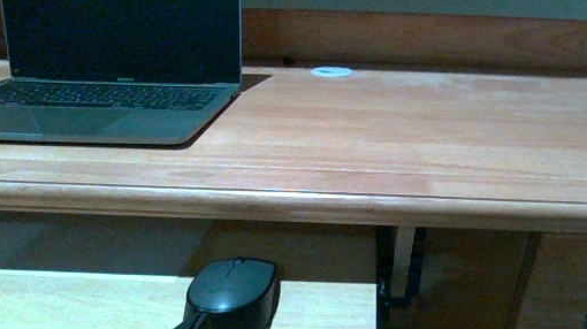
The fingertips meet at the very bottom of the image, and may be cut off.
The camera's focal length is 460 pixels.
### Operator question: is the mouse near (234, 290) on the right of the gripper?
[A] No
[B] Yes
[A]

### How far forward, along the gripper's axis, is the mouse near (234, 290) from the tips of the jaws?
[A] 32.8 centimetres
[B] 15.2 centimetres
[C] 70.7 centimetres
[B]

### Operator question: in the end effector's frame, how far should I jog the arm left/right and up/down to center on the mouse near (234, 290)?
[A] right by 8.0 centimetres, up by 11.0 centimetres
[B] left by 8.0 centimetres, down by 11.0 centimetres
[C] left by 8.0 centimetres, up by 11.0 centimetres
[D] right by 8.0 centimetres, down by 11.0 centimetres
[B]

